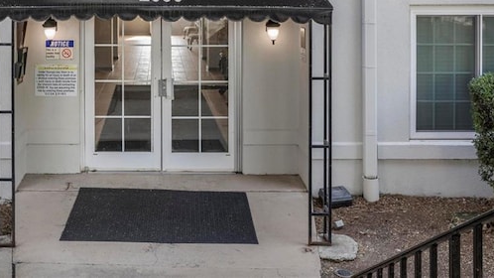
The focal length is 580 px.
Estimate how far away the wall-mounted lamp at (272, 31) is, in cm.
755.9
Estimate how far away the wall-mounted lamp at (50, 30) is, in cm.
752.3
